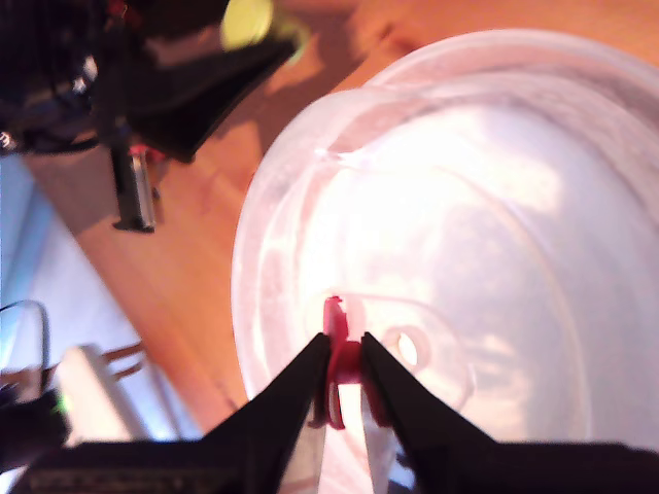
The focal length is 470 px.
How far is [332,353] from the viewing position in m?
0.118

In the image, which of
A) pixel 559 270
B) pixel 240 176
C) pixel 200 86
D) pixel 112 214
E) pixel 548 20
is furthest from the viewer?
pixel 112 214

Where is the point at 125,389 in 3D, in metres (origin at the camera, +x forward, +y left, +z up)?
(0.464, 0.207, -0.141)

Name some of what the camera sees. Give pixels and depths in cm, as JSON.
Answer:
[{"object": "dome", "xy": [484, 236], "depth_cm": 17.1}]

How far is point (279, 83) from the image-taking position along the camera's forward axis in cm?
33.3

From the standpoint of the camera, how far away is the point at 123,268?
17.73 inches

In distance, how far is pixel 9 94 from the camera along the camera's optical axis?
0.209m

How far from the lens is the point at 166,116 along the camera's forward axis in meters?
0.223

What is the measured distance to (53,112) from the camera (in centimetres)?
21.7

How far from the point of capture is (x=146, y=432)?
1.424ft

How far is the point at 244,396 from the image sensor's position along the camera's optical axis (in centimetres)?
35.0

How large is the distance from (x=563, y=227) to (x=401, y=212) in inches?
2.30

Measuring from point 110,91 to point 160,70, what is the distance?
0.89 inches

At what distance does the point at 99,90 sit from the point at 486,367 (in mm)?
195

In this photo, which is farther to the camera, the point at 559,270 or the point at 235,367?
the point at 235,367

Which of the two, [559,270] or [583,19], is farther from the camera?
[583,19]

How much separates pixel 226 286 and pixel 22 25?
0.686ft

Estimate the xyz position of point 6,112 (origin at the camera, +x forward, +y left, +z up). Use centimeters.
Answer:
(21.5, 15.0, 6.2)
